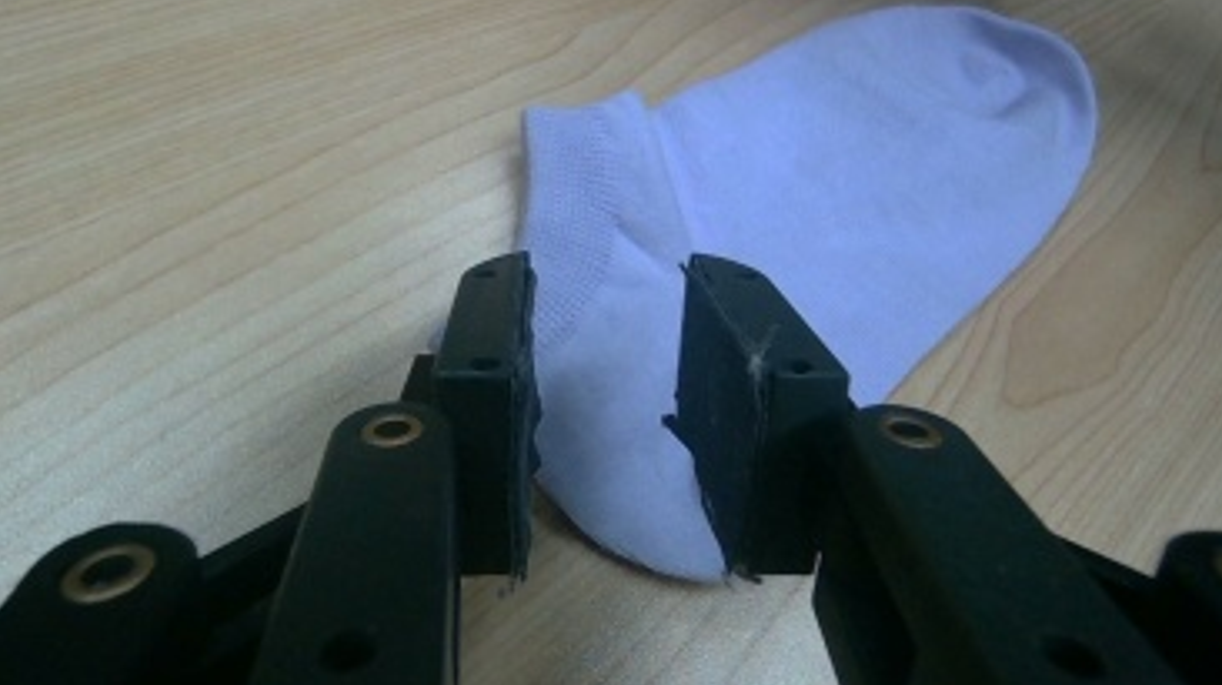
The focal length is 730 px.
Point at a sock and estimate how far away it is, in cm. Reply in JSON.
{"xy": [866, 168], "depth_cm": 17.4}
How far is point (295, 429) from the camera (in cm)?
11.8
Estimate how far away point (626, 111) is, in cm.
15.8
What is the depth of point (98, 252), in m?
0.13
